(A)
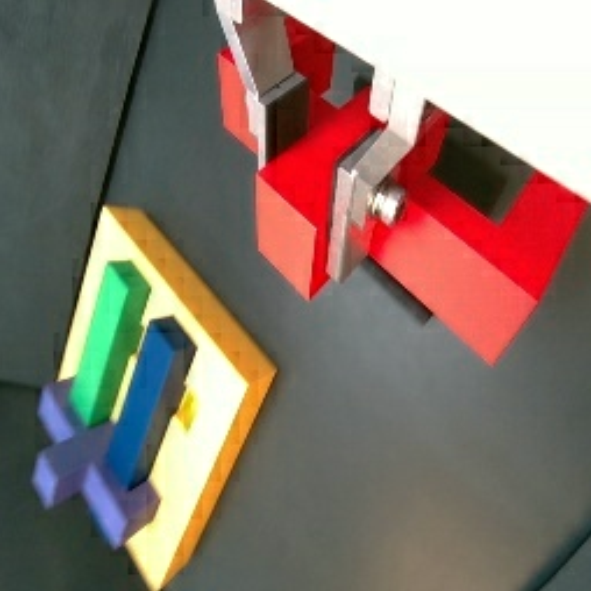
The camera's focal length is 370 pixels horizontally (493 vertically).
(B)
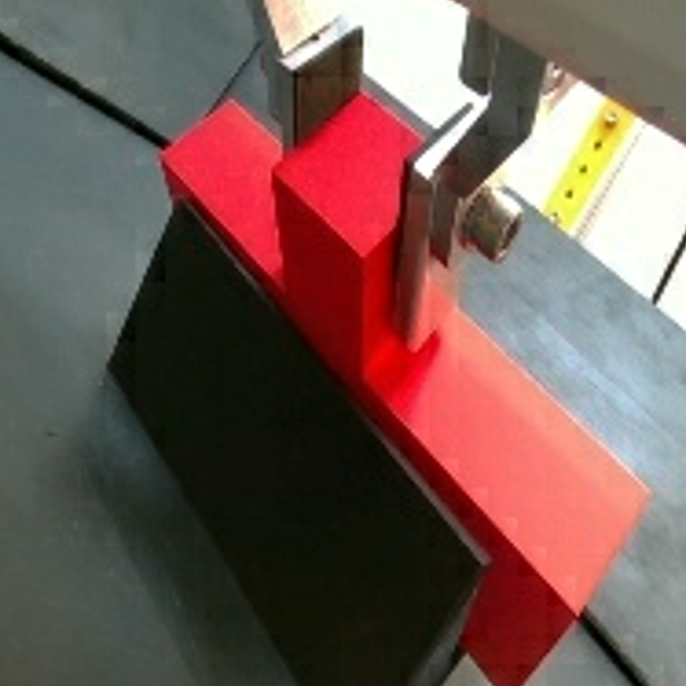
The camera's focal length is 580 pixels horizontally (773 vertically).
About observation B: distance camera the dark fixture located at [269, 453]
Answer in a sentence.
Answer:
Seen from the camera, the dark fixture located at [269, 453] lies at a depth of 149 millimeters.
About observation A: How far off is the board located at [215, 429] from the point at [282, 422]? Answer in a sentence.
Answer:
The point at [282, 422] and the board located at [215, 429] sit about 69 millimeters from each other.
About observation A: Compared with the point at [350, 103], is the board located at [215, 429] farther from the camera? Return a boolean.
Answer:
True
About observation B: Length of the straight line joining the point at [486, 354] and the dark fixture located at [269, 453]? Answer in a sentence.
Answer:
The dark fixture located at [269, 453] lies at a distance from the point at [486, 354] of about 59 millimeters.
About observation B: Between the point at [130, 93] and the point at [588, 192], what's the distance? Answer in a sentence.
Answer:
The point at [588, 192] lies at a distance from the point at [130, 93] of about 397 millimeters.
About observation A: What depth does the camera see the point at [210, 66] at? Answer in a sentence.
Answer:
The point at [210, 66] lies at roughly 385 millimeters from the camera.
